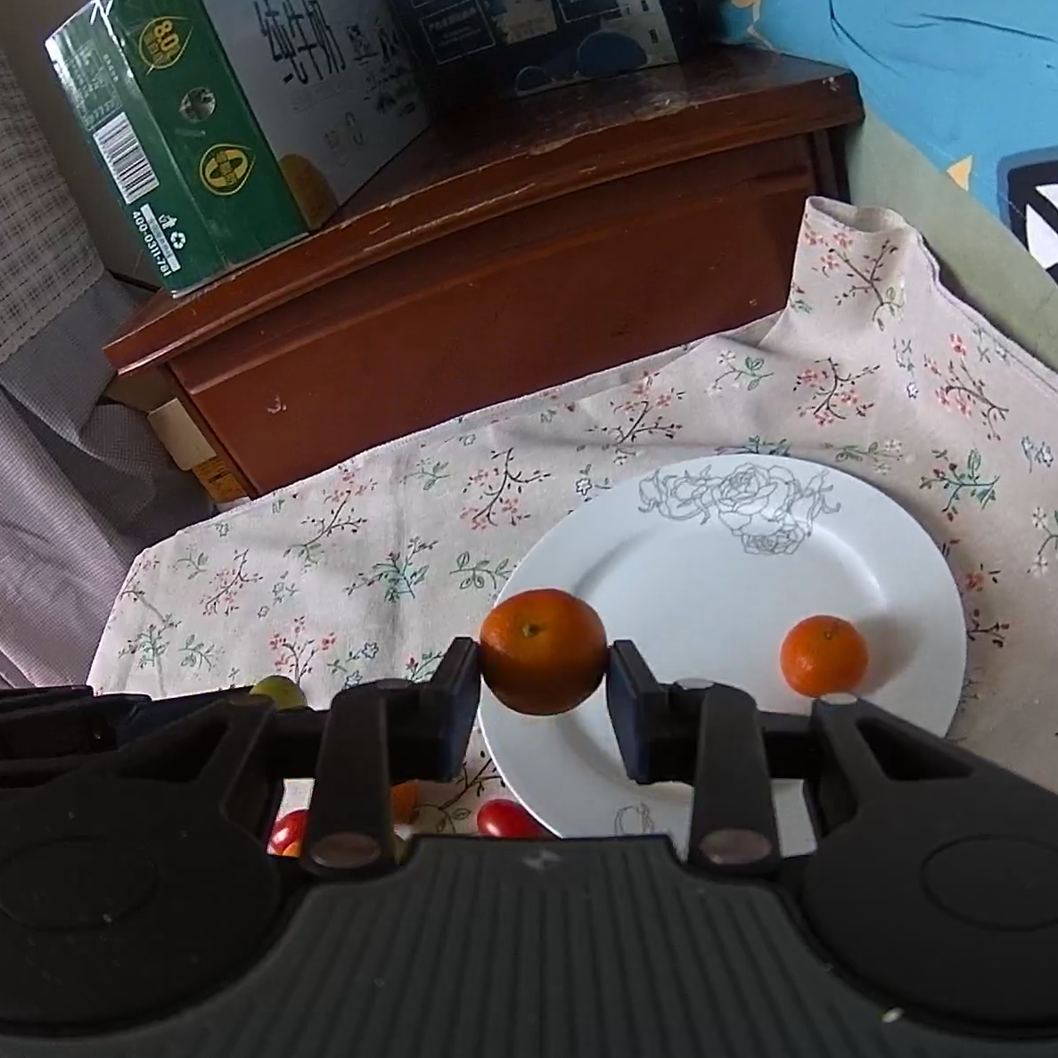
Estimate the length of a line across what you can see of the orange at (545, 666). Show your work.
Physical size ≈ 2.8 cm
Edge pixels: (537, 589), (551, 715)
Size in the image = √((551 − 537)² + (715 − 589)²) = 127 px
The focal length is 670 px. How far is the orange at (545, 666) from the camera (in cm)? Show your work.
Distance from the camera = focal length × physical size ÷ size in the image = 670 × 2.8 ÷ 127 = 14.8 cm
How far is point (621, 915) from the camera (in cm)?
4.8
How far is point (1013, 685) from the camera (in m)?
0.198
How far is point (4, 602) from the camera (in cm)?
53.4
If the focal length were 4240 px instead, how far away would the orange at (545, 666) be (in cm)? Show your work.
Distance from the camera = focal length × physical size ÷ size in the image = 4240 × 2.8 ÷ 127 = 93.5 cm
